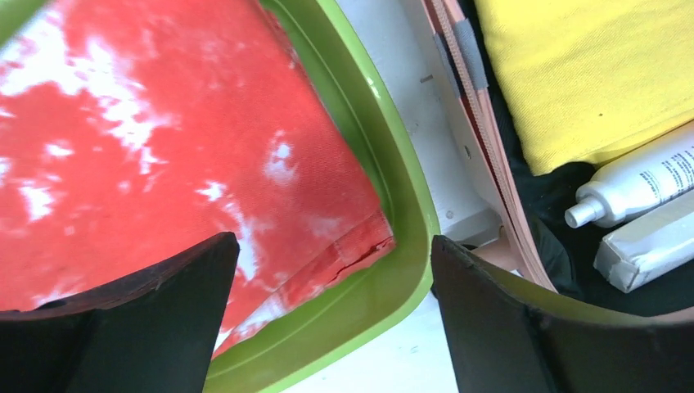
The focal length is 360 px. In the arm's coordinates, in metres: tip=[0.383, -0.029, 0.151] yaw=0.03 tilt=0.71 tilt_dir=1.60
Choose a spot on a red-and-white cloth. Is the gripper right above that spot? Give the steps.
Red-and-white cloth: pixel (164, 139)
Going straight down, the gripper lands at: (337, 207)
Error right in the picture ≈ -0.103 m
Error up in the picture ≈ 0.041 m
Picture right, in the arm's axes = (cos(yaw), sin(yaw)) = (cos(0.03), sin(0.03)) = (1.000, 0.030)
Picture up, in the arm's axes = (-sin(yaw), cos(yaw)) = (-0.030, 1.000)
Move = error right × picture right + error up × picture up = -0.103 × (1.000, 0.030) + 0.041 × (-0.030, 1.000) = (-0.104, 0.038) m
Target = tip + move = (0.383, -0.029) + (-0.104, 0.038) = (0.279, 0.009) m
Distance to move = √((-0.104)² + 0.038²) = 0.111 m
Lined up (within 0.02 m)? 0.111 ≥ 0.02, so no
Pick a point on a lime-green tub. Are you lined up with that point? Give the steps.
Lime-green tub: pixel (393, 196)
Going straight down, the gripper lands at: (337, 207)
Error right in the picture ≈ 0.038 m
Error up in the picture ≈ 0.002 m
Picture right, in the arm's axes = (cos(yaw), sin(yaw)) = (cos(0.03), sin(0.03)) = (1.000, 0.030)
Picture up, in the arm's axes = (-sin(yaw), cos(yaw)) = (-0.030, 1.000)
Move = error right × picture right + error up × picture up = 0.038 × (1.000, 0.030) + 0.002 × (-0.030, 1.000) = (0.038, 0.003) m
Target = tip + move = (0.383, -0.029) + (0.038, 0.003) = (0.421, -0.026) m
Distance to move = √(0.038² + 0.003²) = 0.038 m
Lined up (within 0.02 m)? 0.038 ≥ 0.02, so no
